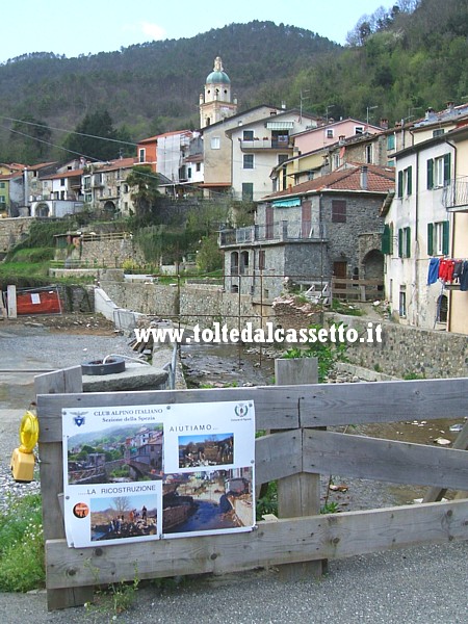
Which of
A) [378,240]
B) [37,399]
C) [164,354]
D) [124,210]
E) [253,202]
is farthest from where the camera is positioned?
[124,210]

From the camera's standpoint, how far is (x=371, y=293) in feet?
120

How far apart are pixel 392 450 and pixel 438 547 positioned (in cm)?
81

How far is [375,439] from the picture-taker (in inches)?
173

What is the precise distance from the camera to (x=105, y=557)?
12.8 ft

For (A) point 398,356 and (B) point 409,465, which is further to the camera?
(A) point 398,356

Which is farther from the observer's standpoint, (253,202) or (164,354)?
(253,202)

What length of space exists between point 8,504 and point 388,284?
97.3 feet

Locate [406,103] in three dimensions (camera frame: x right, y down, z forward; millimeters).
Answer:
(17967, -21767, 72875)

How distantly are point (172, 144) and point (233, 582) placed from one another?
7713 centimetres

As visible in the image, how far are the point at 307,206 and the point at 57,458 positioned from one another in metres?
36.7

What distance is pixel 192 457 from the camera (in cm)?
391

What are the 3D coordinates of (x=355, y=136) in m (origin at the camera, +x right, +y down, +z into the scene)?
(9.06, -13.11, 52.22)

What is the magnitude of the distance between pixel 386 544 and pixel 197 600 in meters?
1.26

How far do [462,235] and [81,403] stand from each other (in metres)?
23.5

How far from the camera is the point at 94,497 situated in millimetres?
3826

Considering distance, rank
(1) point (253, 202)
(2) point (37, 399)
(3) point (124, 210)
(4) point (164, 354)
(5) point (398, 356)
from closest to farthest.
(2) point (37, 399) → (4) point (164, 354) → (5) point (398, 356) → (1) point (253, 202) → (3) point (124, 210)

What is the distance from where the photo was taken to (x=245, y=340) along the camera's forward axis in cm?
3566

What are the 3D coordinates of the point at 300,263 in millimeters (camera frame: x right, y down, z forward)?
(3530, -2585, 37312)

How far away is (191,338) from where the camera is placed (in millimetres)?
36125

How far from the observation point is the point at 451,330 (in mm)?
25312

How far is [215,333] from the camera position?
124ft
